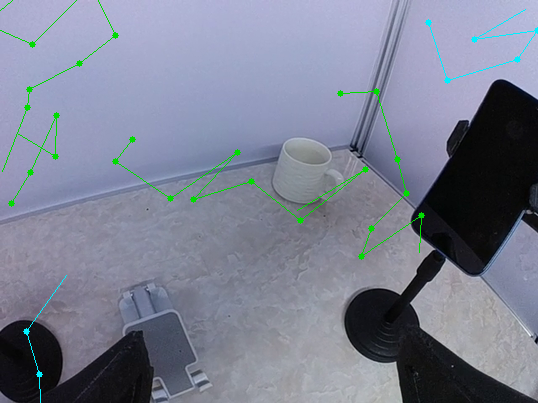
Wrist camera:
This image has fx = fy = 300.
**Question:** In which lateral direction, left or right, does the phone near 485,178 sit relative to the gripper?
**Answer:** right

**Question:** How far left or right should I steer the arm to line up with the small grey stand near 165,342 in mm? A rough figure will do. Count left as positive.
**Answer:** +109

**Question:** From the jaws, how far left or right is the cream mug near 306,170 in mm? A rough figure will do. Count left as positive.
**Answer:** -62

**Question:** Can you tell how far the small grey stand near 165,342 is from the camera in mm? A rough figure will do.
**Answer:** 271

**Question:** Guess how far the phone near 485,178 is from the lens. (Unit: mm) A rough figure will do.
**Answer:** 172

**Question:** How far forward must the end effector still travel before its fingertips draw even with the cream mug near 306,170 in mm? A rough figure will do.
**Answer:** 402

